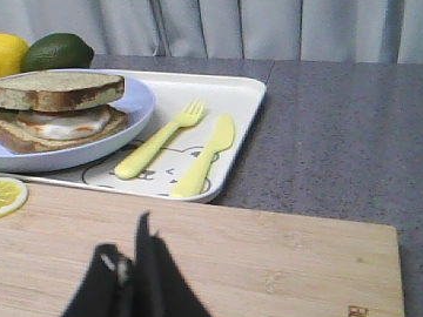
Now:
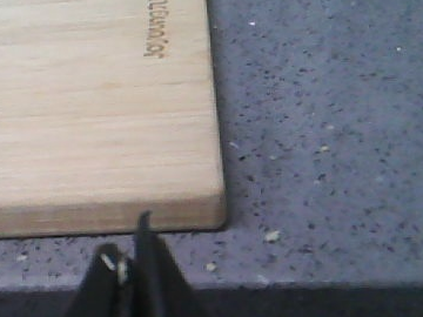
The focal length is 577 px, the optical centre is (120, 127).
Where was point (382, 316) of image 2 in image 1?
out of view
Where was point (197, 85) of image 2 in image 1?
out of view
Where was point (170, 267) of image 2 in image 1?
on the gripper
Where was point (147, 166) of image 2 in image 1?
out of view
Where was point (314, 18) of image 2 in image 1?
out of view
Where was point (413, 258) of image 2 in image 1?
out of view
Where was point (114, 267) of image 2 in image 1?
on the gripper
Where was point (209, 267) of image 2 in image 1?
out of view
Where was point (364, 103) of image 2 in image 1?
out of view
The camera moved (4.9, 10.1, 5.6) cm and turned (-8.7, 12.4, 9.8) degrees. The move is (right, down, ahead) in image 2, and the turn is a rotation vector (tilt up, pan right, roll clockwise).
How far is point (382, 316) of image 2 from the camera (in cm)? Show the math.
In image 1: out of view, so can't triangulate
Estimated depth ≈ 16.8 cm
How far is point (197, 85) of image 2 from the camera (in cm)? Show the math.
In image 1: out of view, so can't triangulate
Estimated depth ≈ 22.4 cm
